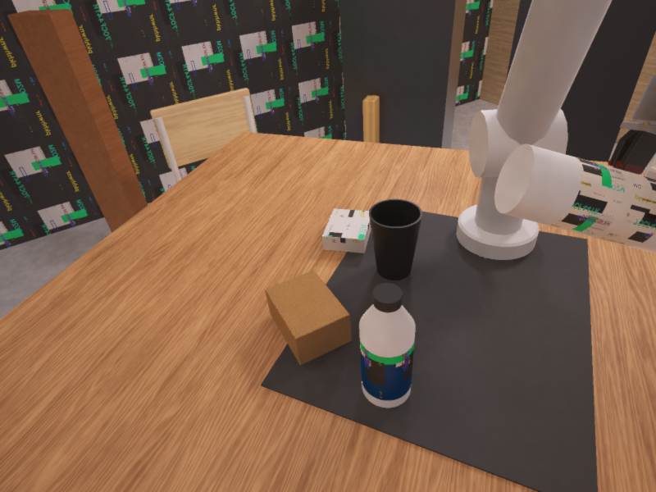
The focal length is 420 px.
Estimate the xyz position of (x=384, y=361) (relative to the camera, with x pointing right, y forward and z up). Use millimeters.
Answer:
(61, 442, -122)

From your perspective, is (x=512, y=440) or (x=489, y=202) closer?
(x=512, y=440)

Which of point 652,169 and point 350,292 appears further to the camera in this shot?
point 652,169

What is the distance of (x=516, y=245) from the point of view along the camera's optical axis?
2.188ft

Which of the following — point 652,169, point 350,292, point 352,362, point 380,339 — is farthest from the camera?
point 652,169

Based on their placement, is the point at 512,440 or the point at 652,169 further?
the point at 652,169

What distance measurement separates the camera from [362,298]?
0.64 meters

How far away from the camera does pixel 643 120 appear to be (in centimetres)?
34.8

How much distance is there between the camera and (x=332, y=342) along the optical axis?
56.0 centimetres

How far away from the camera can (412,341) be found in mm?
444

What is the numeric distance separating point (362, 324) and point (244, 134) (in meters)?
0.91

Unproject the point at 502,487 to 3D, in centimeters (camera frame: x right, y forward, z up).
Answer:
(17.6, 42.0, -24.4)

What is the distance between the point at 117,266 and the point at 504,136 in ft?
2.24

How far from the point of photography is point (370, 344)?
43.7 centimetres

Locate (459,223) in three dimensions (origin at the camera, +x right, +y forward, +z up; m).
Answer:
(0.229, 0.725, 0.039)

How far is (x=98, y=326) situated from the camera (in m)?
0.64

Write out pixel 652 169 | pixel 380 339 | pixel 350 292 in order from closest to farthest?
pixel 380 339 < pixel 350 292 < pixel 652 169

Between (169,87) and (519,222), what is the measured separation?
2406mm

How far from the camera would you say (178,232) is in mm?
834

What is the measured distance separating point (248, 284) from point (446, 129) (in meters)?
1.87

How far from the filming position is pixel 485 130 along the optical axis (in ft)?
1.95

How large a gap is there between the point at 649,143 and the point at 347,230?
0.45 metres

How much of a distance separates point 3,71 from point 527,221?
8.348ft
